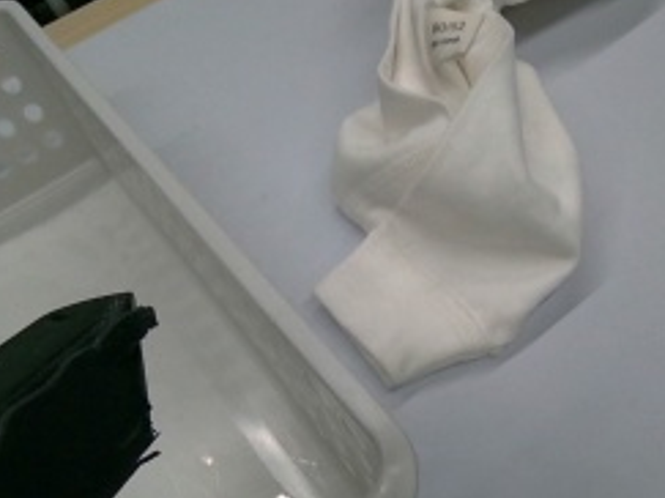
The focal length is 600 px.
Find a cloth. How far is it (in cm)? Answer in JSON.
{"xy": [458, 173], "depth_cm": 20.8}
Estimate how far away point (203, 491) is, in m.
0.202
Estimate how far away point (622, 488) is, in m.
0.183
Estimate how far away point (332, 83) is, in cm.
32.1
